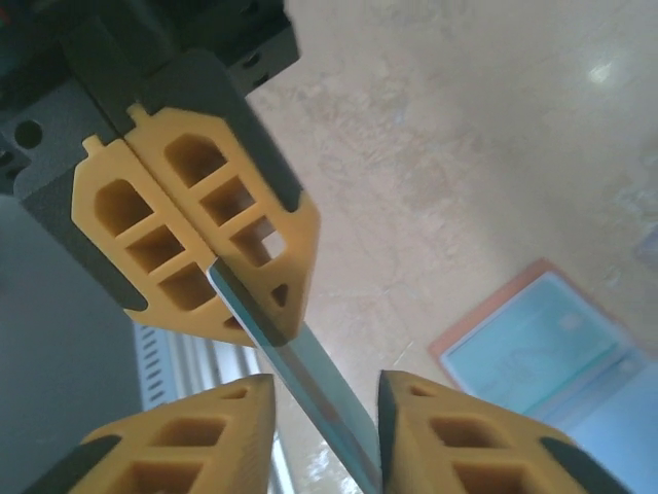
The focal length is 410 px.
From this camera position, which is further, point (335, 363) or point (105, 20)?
point (335, 363)

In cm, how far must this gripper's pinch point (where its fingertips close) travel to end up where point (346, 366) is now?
22.8

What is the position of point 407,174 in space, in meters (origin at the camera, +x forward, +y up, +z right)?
(0.357, 0.062, 0.071)

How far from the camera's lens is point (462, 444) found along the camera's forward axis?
0.239 feet

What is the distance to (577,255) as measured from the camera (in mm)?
274

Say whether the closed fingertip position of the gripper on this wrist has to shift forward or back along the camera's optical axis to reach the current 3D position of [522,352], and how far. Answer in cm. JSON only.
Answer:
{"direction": "forward", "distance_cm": 16.5}

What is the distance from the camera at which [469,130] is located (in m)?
0.347

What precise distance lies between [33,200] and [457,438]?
97mm

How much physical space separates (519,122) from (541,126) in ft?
0.055

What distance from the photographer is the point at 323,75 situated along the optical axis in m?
0.453

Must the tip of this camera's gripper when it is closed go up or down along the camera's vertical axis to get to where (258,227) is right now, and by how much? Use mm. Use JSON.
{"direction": "up", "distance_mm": 38}

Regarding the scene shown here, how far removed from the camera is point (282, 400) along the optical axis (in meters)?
0.326

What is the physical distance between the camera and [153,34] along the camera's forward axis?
0.081 meters

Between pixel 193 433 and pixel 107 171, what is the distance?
5.6 cm

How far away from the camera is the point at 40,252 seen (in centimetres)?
56.5

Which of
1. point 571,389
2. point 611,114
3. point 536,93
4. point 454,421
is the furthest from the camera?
point 536,93

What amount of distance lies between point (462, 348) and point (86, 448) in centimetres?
25.2

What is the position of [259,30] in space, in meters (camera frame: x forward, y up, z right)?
(0.119, 0.063, -0.020)

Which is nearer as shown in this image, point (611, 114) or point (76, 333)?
point (611, 114)

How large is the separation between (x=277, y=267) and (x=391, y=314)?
0.761 ft

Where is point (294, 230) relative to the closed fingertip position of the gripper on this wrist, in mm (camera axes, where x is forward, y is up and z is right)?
(1, 37, -8)

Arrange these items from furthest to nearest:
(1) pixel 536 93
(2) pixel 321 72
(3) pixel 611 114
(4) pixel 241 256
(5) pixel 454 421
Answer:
(2) pixel 321 72
(1) pixel 536 93
(3) pixel 611 114
(4) pixel 241 256
(5) pixel 454 421

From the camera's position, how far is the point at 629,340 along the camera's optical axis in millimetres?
244

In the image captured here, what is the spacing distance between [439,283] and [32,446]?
1.493 ft

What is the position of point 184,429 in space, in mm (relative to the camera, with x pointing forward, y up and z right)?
(72, -33, -26)

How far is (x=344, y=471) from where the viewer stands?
286 millimetres

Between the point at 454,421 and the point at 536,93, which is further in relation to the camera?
the point at 536,93
